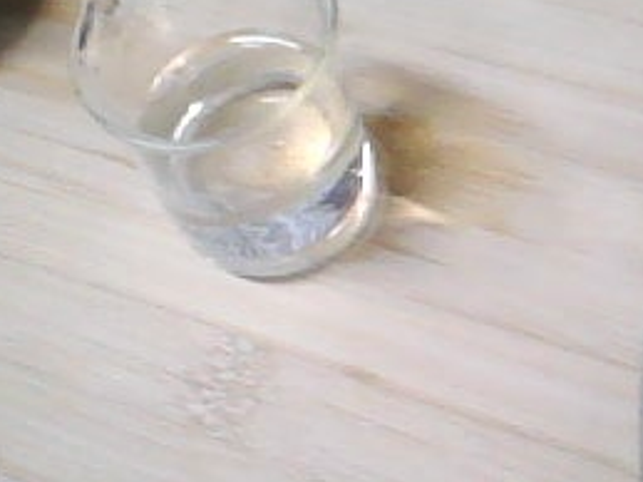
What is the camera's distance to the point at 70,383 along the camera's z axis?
260mm

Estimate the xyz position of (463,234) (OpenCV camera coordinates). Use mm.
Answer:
(30, -1, 257)

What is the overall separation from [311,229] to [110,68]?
0.051 meters

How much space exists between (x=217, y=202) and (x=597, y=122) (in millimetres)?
86

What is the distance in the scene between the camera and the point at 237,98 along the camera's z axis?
0.827ft

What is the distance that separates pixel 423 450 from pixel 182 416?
4.9 centimetres

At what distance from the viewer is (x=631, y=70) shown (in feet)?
0.874

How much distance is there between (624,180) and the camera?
255 mm

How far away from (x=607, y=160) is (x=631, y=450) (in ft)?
0.206

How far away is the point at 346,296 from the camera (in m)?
0.256

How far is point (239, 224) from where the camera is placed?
0.794 feet

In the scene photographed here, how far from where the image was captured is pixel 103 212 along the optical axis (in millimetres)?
277

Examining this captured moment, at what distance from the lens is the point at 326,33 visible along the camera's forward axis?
0.713 ft

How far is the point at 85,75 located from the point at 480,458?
10.2 centimetres

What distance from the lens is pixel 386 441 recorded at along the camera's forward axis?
0.790ft

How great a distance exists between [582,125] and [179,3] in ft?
0.299

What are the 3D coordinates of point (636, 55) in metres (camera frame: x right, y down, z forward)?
(0.071, -0.041, 0.268)

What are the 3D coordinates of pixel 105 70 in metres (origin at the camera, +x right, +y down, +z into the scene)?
(-0.040, -0.032, 0.229)

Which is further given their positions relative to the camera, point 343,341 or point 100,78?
point 343,341
